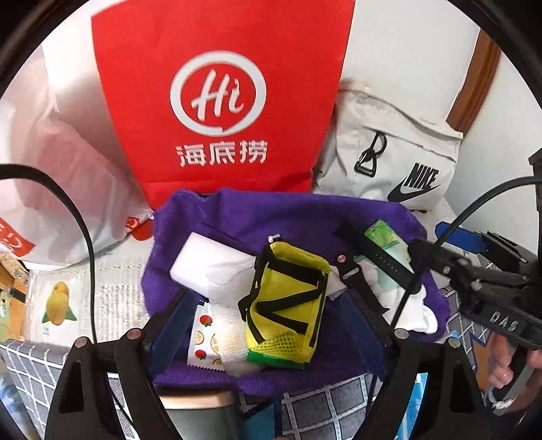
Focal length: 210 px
The white gauze strip at (x=227, y=314) sits 0.177 metres from the camera.
Between the point at (x=111, y=285) and the fruit-print packet at (x=203, y=338), the object deeper in the scene is the point at (x=111, y=285).
The straight-line distance between the point at (x=99, y=145) and the fruit-print packet at (x=203, y=338) is 0.256 metres.
Of the white block at (x=203, y=260) and the purple towel at (x=237, y=217), the one nearer the lens is the white block.
The distance from the camera to the red paper bag at (x=220, y=84) is 0.139 metres.
